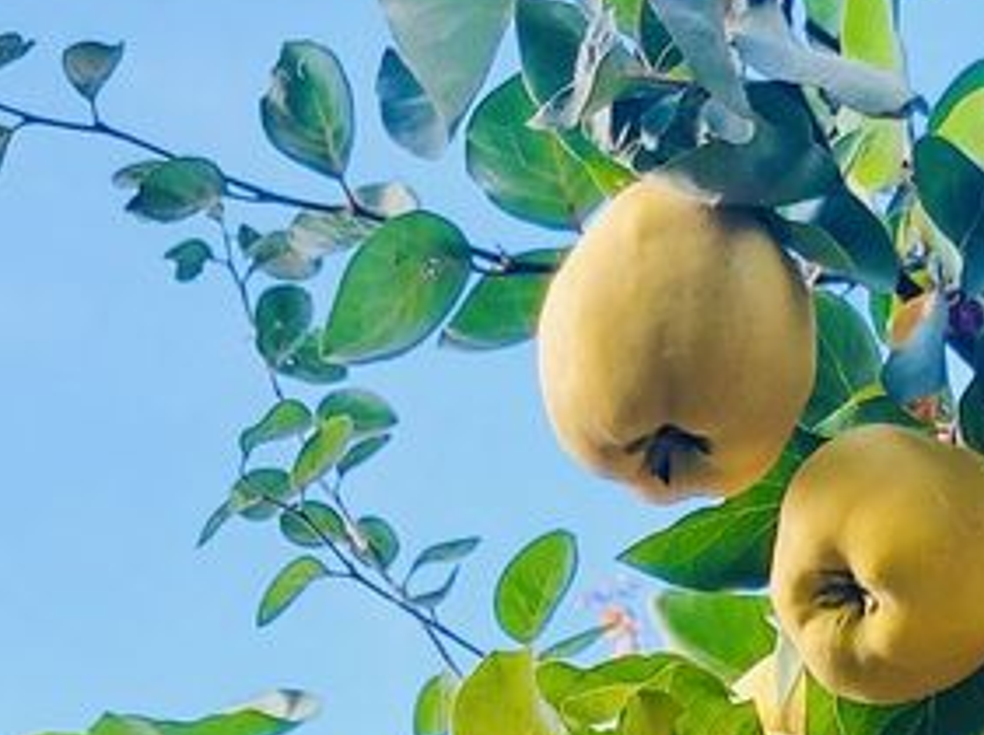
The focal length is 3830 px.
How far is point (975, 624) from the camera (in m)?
1.070
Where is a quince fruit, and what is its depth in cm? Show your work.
Location: (677, 344)
Edge pixels: (667, 183), (684, 498)
Apparent size = √((684 − 667)² + (498 − 183)²) = 315 px
Real size ≈ 8.8 cm
Distance from the camera = focal length × real size / apparent size = 3830 × 8.8 / 315 = 107.0 cm
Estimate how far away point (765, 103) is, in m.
1.058
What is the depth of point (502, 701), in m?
1.132
